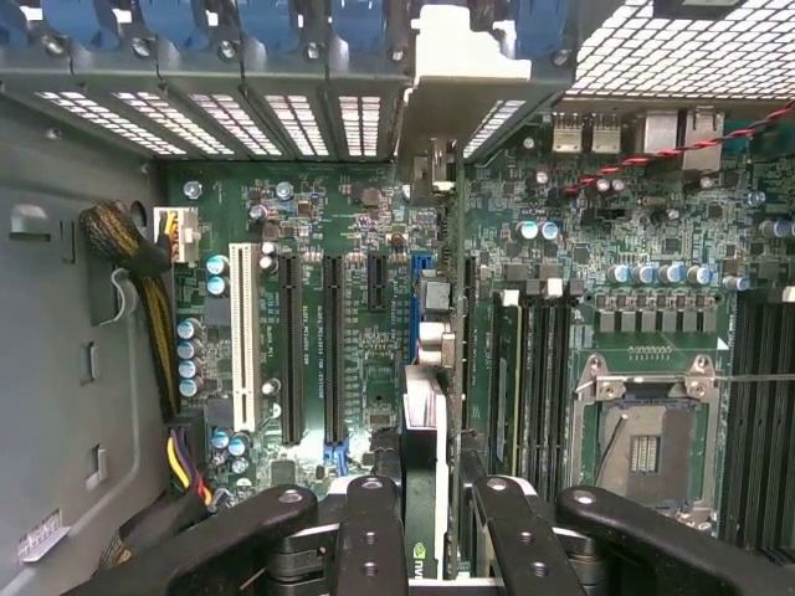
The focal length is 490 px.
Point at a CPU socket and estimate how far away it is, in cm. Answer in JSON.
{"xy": [645, 441], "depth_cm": 24.6}
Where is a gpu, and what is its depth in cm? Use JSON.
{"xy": [424, 433], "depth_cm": 12.7}
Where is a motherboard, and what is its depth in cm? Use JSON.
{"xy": [337, 373], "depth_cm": 23.3}
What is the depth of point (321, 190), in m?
0.227
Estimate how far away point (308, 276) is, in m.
0.230
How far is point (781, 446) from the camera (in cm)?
24.9
